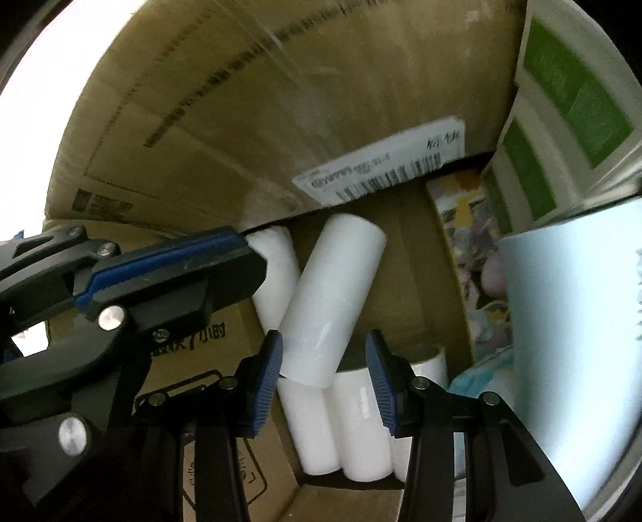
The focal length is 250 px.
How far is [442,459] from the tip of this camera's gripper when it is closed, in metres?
0.090

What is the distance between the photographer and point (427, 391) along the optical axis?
0.080m

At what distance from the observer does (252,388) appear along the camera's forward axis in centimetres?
7.3

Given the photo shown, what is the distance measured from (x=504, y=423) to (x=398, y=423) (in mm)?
41

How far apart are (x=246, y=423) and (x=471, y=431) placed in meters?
0.079

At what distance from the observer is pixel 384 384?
0.302 ft

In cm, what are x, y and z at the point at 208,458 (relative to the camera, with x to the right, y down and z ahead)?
(-2.6, 4.5, 4.2)

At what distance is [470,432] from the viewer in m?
0.064

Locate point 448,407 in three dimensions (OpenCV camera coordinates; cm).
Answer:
(4.6, 4.9, 6.9)

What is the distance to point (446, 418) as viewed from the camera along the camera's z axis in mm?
64

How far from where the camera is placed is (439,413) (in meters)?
0.067

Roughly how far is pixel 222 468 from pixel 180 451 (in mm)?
22

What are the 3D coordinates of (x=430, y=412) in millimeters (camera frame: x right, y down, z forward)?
(38, 49, 69)

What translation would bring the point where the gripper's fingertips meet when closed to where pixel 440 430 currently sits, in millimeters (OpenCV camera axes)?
(37, 14, -70)

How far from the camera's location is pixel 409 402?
3.08 inches

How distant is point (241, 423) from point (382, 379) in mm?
61

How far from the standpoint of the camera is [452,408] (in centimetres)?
6.8

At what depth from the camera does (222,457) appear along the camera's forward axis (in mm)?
43
